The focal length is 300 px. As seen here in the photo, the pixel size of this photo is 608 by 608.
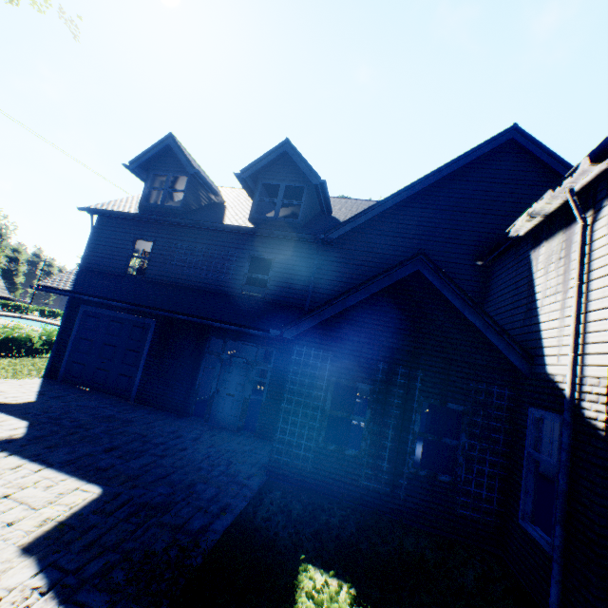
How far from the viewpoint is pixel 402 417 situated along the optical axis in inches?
268

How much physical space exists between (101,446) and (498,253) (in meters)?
11.1

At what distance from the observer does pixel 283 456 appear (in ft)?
23.5

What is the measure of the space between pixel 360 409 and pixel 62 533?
17.7 metres

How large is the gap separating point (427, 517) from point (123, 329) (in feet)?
37.2

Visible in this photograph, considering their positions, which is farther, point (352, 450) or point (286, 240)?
point (286, 240)

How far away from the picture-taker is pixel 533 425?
18.8 ft

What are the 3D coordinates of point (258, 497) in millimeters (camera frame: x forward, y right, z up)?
(6262, -929, -3982)

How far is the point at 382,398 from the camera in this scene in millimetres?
6984

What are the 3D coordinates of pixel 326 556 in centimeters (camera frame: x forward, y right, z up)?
(480, 35, -398)

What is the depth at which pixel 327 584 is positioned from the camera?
13.6 ft

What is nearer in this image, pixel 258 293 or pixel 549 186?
pixel 549 186

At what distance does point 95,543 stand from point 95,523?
16.3 inches

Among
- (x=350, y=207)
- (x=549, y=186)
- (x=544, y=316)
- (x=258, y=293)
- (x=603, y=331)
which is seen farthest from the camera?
(x=258, y=293)

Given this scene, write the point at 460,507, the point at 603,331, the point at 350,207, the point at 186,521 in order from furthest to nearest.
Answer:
the point at 350,207 → the point at 460,507 → the point at 186,521 → the point at 603,331

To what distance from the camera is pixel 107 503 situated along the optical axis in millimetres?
4973

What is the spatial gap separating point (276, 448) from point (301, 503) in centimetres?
137

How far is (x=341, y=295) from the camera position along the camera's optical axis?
23.0ft

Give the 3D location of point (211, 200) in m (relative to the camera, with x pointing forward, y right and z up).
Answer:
(14.09, -4.29, 4.78)

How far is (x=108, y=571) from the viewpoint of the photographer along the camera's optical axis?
12.5 feet

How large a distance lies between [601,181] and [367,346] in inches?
199

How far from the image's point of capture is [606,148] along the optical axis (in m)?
4.39

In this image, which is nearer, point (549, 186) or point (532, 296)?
point (532, 296)
